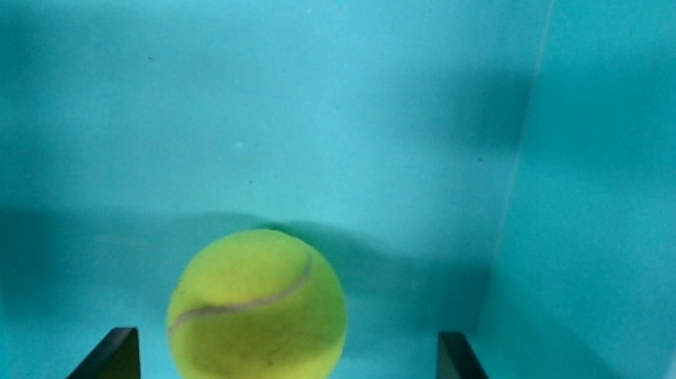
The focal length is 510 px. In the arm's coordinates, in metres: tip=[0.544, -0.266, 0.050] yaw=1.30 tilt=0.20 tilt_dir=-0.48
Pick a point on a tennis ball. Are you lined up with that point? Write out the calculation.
Tennis ball: pixel (257, 307)
Going straight down, the gripper lands at: (293, 339)
Gap right in the picture ≈ -0.012 m
Gap up in the picture ≈ 0.010 m
Picture right, in the arm's axes = (cos(yaw), sin(yaw)) = (cos(1.30), sin(1.30)) = (0.267, 0.964)
Picture up, in the arm's axes = (-sin(yaw), cos(yaw)) = (-0.964, 0.267)
Move = gap right · picture right + gap up · picture up = -0.012 · (0.267, 0.964) + 0.010 · (-0.964, 0.267) = (-0.013, -0.009) m
Goal = tip + move = (0.544, -0.266) + (-0.013, -0.009) = (0.531, -0.275) m
Length of the move = √((-0.013)² + (-0.009)²) = 0.016 m
Lined up (within 0.02 m)? 0.016 < 0.02, so yes
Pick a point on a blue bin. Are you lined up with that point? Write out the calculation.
Blue bin: pixel (449, 63)
Going straight down, the gripper lands at: (293, 339)
Gap right in the picture ≈ 0.055 m
Gap up in the picture ≈ 0.083 m
Picture right, in the arm's axes = (cos(yaw), sin(yaw)) = (cos(1.30), sin(1.30)) = (0.267, 0.964)
Picture up, in the arm's axes = (-sin(yaw), cos(yaw)) = (-0.964, 0.267)
Move = gap right · picture right + gap up · picture up = 0.055 · (0.267, 0.964) + 0.083 · (-0.964, 0.267) = (-0.065, 0.075) m
Goal = tip + move = (0.544, -0.266) + (-0.065, 0.075) = (0.479, -0.191) m
Length of the move = √((-0.065)² + 0.075²) = 0.099 m
Lined up (within 0.02 m)? 0.099 ≥ 0.02, so no
